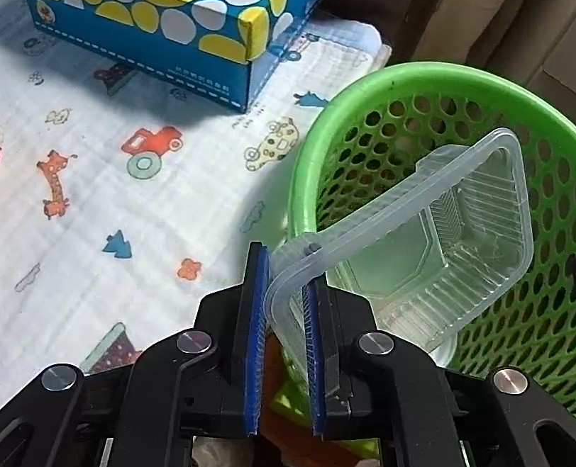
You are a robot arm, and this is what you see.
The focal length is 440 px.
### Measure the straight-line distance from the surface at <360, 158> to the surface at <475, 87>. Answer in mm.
around 101 mm

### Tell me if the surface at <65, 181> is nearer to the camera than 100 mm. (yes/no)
no

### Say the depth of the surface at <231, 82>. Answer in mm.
around 271 mm

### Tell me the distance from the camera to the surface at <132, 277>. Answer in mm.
around 233 mm

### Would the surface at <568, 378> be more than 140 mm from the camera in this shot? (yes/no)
yes

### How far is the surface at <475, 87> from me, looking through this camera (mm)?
around 284 mm

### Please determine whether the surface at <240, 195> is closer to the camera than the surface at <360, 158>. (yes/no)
yes

